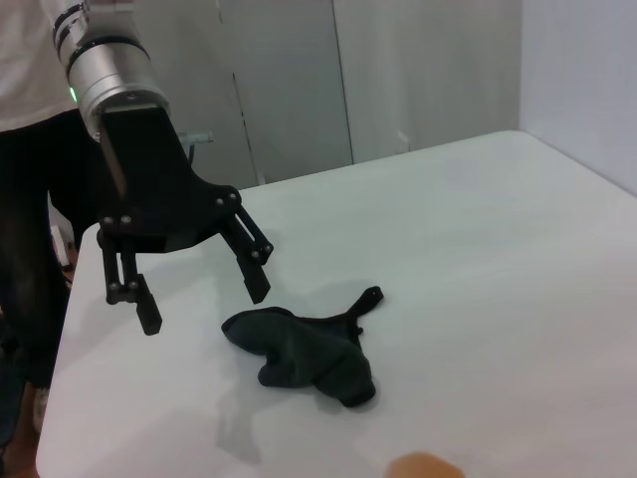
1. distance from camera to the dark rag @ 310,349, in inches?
17.2
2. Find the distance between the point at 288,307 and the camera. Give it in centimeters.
53.9
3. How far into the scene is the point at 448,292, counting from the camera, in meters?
0.529
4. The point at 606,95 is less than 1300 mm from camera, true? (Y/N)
Y
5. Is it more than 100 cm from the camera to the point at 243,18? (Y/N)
Y
